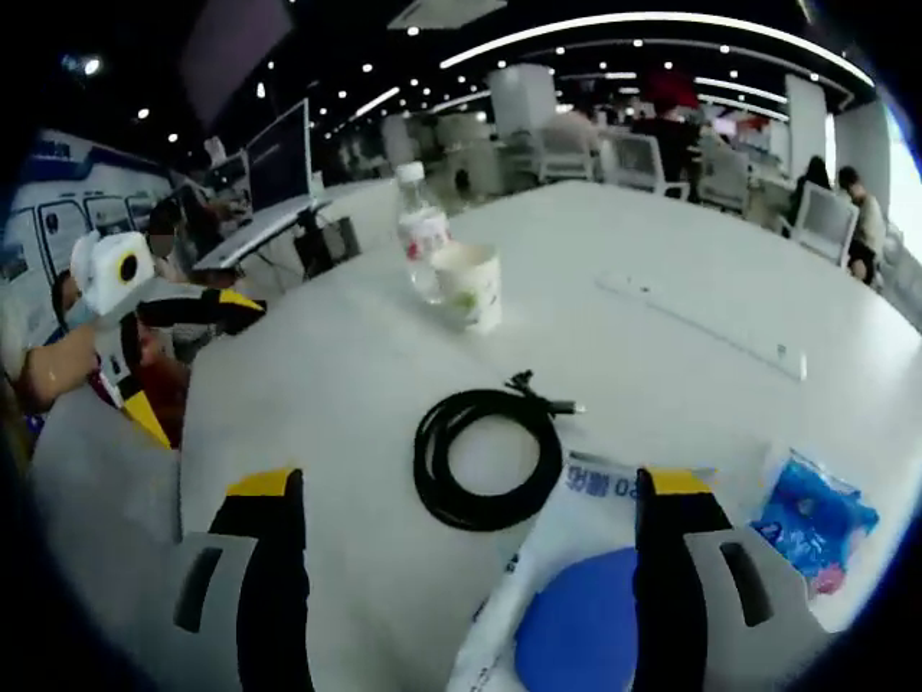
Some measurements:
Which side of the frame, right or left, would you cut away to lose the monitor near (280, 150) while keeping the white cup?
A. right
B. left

B

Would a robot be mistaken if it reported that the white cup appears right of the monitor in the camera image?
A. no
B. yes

A

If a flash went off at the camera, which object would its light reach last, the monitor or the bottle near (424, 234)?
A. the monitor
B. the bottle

A

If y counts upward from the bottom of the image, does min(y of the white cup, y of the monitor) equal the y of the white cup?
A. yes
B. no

A

